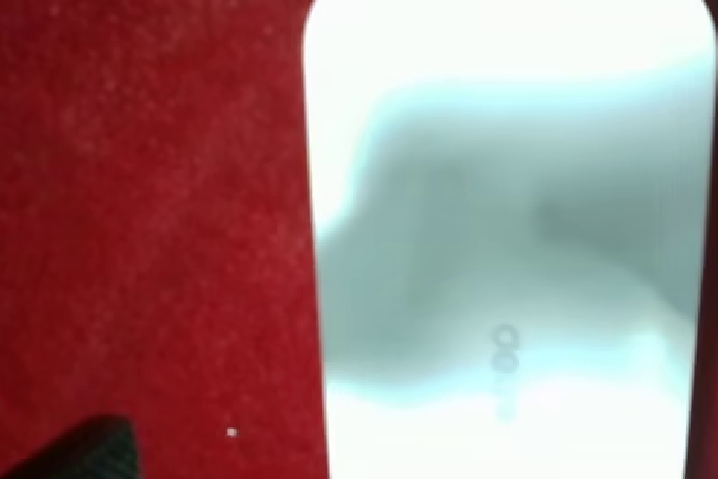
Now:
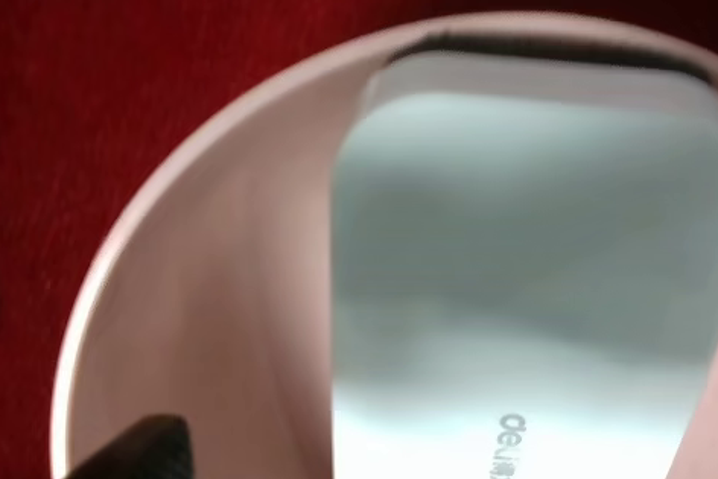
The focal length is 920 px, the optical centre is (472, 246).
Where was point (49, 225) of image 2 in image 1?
out of view
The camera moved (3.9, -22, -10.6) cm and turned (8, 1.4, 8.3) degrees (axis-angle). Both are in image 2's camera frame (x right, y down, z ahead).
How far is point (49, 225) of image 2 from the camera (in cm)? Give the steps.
Same point in image 1: out of view, so can't triangulate
Depth by eye ~ 21.7 cm
